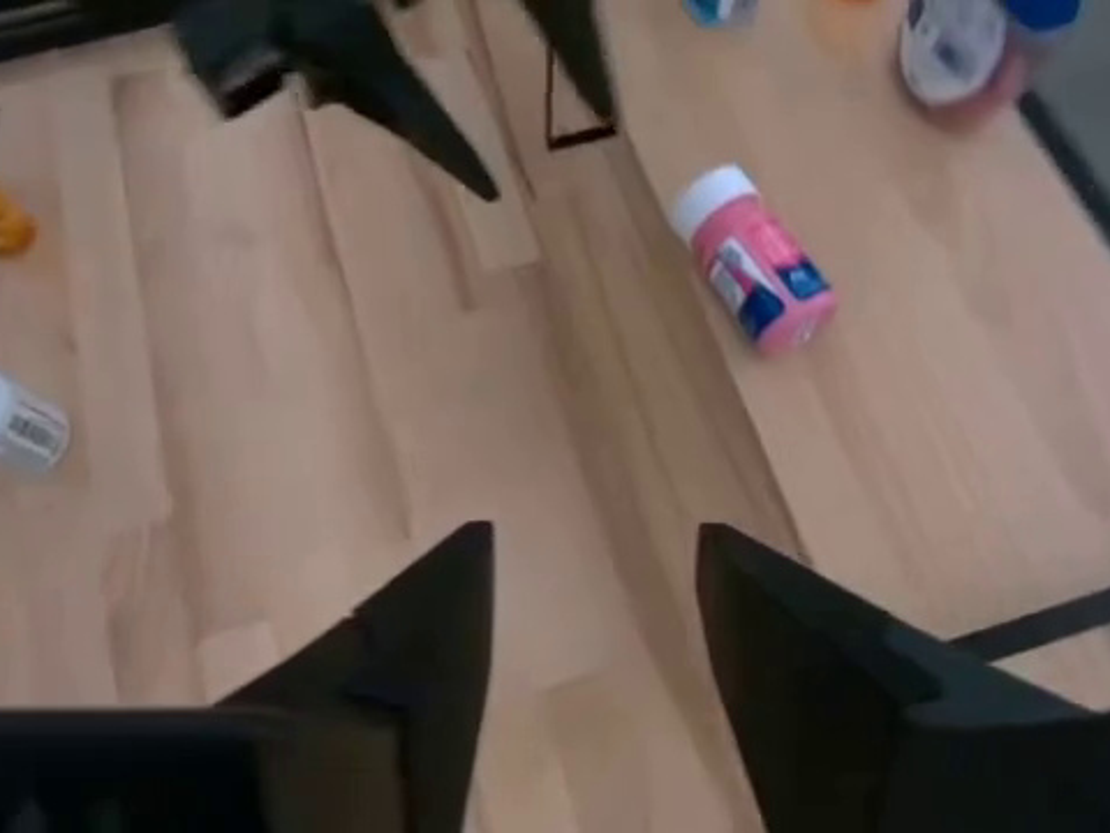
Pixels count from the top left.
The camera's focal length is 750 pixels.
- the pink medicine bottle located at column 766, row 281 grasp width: 3.7 cm
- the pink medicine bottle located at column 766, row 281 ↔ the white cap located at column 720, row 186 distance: 4.8 cm
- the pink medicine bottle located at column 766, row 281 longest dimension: 8.4 cm
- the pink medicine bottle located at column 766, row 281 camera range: 30.9 cm
